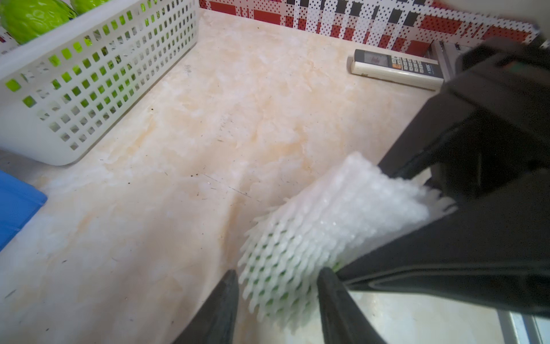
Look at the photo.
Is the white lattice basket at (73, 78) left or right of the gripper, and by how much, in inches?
6.9 inches left
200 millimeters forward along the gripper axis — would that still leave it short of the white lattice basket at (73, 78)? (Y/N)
N
